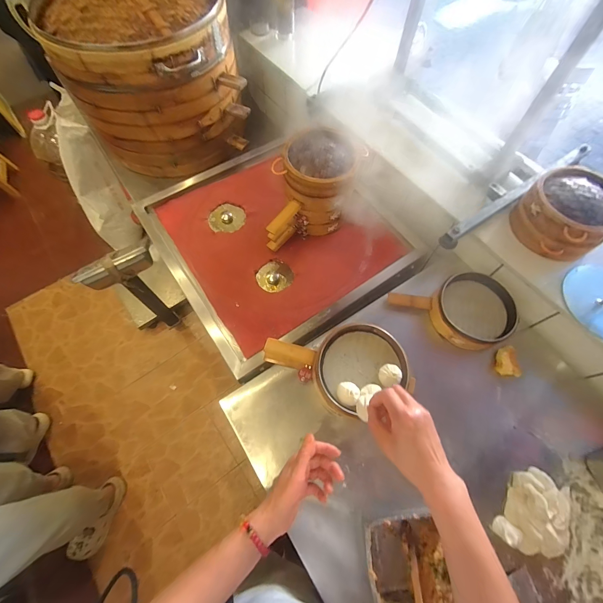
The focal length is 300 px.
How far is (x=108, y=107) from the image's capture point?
872mm

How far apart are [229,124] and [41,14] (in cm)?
53.2

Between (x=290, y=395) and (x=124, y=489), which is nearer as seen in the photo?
(x=290, y=395)

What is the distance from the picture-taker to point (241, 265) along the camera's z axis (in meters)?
0.82

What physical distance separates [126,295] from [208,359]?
54.7 cm

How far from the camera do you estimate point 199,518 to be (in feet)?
3.94

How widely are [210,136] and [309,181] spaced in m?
0.51

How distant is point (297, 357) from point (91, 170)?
143.3 cm

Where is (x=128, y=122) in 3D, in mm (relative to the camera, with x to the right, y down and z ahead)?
(-515, -534, 898)

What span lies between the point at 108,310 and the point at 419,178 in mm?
1593

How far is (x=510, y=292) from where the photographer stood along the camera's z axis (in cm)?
72.1

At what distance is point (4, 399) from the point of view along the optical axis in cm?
127.2

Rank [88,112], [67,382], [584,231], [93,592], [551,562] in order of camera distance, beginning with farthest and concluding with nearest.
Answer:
[67,382], [93,592], [88,112], [584,231], [551,562]

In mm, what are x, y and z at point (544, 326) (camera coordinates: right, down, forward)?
(566, 58, 702)

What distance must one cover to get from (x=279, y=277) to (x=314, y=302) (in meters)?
0.12

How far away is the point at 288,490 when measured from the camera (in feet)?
1.38

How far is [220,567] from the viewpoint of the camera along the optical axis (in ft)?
1.20

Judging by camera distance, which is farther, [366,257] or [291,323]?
[366,257]

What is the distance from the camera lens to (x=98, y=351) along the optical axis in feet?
4.87

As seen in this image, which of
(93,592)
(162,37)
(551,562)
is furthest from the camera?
(93,592)

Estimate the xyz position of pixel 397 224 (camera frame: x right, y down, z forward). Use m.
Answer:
(0.277, -0.222, 0.868)

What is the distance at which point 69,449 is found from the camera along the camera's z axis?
1.27 metres

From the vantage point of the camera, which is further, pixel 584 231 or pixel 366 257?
pixel 366 257
